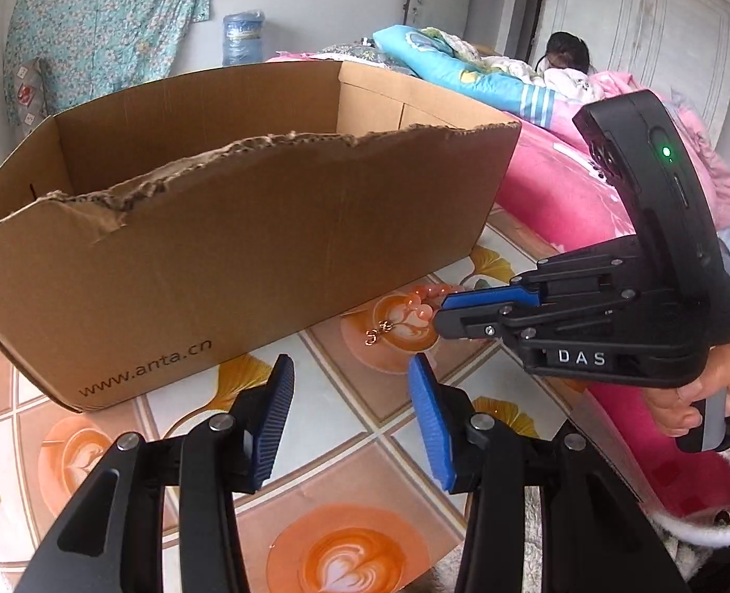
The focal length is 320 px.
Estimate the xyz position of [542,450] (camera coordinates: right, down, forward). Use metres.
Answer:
(0.048, 0.042, 0.071)

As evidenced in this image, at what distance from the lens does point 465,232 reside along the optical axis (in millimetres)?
217

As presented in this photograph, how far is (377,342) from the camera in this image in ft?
0.59

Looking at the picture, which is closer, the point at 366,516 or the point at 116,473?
the point at 116,473

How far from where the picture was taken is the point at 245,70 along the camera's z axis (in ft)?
0.73

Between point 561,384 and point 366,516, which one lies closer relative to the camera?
point 366,516

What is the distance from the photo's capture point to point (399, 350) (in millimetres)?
178

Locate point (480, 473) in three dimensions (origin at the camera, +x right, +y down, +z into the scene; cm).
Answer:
(2.7, 4.2, 6.4)

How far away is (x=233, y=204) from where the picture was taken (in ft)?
0.32

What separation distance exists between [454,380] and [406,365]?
28 mm

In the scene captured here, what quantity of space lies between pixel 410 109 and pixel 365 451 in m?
0.26

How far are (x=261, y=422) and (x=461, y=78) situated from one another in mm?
815

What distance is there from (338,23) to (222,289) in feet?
8.48

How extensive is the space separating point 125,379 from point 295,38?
8.014 feet

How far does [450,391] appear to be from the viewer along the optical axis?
97 mm

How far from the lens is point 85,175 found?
189 mm

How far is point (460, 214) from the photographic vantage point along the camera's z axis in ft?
0.64

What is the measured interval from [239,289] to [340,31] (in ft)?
8.50

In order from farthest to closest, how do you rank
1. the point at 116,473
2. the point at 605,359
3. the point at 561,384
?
the point at 561,384 > the point at 605,359 > the point at 116,473

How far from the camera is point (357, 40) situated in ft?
6.29

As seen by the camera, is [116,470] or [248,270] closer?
[116,470]

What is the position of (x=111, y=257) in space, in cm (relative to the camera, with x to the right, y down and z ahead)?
(-8.1, -1.2, 7.9)

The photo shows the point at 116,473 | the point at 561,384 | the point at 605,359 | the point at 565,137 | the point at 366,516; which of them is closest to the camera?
the point at 116,473
